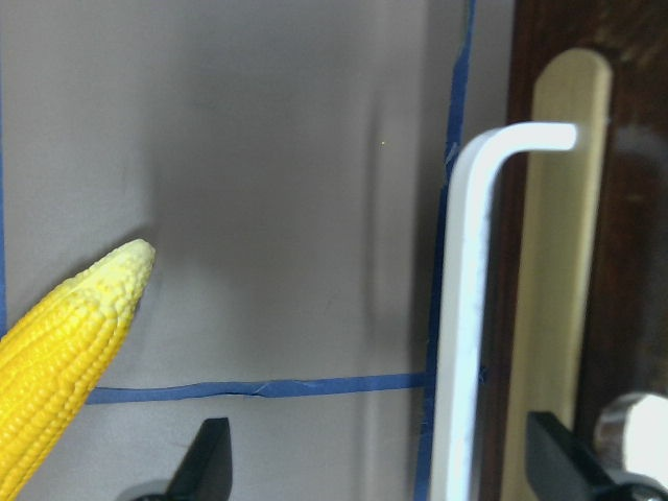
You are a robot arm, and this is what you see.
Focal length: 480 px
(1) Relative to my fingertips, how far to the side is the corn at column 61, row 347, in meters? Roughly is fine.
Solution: Approximately 0.14 meters to the left.
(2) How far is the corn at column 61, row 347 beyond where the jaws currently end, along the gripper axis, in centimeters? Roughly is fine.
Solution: The corn at column 61, row 347: 5 centimeters.
